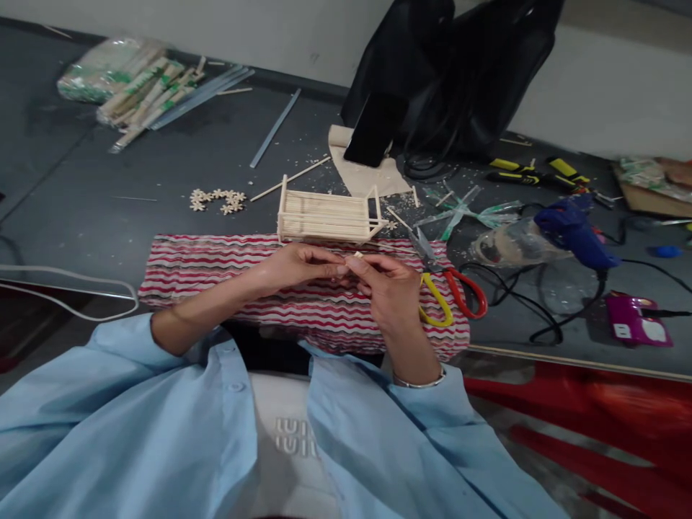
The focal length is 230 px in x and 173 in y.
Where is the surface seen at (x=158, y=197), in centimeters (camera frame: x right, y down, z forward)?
(-28.7, -12.6, 30.7)

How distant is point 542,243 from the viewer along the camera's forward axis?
33.6cm

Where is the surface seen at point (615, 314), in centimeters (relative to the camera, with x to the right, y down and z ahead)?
(47.2, 12.9, 49.0)

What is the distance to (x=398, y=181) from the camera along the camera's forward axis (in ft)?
1.446

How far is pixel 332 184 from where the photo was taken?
0.402 m

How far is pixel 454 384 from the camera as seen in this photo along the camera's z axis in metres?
0.300

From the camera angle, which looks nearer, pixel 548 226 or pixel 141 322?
pixel 141 322

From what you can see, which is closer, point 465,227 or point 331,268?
point 331,268

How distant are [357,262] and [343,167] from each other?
27.3 cm

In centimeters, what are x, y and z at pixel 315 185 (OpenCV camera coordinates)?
(-5.7, -17.2, 39.2)

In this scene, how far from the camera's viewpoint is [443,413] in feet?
0.946

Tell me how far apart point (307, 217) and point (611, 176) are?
0.775 m

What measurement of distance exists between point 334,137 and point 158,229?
36.8 cm

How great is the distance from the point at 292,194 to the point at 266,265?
0.527 ft

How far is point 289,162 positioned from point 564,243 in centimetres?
42.6

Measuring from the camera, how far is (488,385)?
0.808m

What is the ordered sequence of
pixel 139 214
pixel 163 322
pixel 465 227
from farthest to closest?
pixel 465 227
pixel 139 214
pixel 163 322

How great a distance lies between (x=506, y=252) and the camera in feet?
1.228

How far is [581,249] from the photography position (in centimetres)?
31.3

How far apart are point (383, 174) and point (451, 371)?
1.390 ft

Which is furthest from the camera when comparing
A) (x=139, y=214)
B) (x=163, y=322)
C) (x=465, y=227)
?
(x=465, y=227)

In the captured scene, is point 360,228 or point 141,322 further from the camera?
point 360,228

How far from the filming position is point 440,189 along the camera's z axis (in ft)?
1.528
